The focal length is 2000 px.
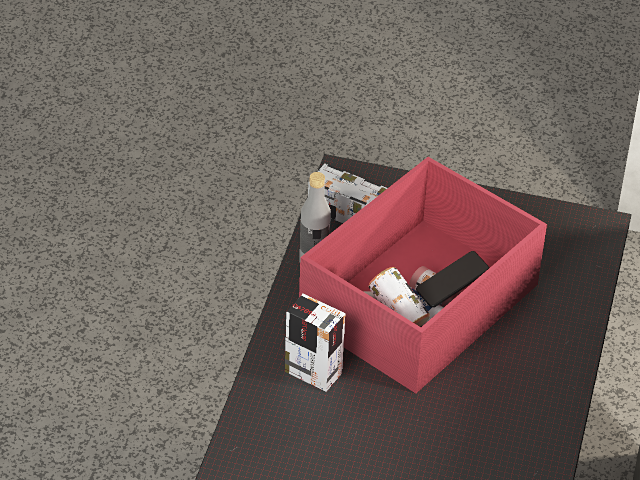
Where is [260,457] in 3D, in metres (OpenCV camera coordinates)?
(-0.111, 0.405, 3.719)

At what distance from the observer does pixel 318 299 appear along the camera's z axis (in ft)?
12.793

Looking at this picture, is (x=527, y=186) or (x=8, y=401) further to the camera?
(x=527, y=186)

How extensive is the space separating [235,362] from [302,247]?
0.932 m

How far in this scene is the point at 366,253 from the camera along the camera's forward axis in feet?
13.320

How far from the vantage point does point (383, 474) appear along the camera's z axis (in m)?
3.699

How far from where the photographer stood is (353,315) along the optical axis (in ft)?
12.626

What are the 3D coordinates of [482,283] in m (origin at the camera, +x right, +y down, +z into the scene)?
(0.313, 0.084, 3.843)

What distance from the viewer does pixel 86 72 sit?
5.719 metres

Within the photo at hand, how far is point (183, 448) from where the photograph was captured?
4719mm

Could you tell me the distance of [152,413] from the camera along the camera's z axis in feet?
15.731

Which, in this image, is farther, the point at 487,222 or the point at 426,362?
the point at 487,222

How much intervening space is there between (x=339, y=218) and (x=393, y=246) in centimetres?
13.4

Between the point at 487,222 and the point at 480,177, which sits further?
the point at 480,177

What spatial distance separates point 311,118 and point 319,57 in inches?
10.85

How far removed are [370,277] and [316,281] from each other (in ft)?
0.738

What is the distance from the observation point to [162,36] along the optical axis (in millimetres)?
5850
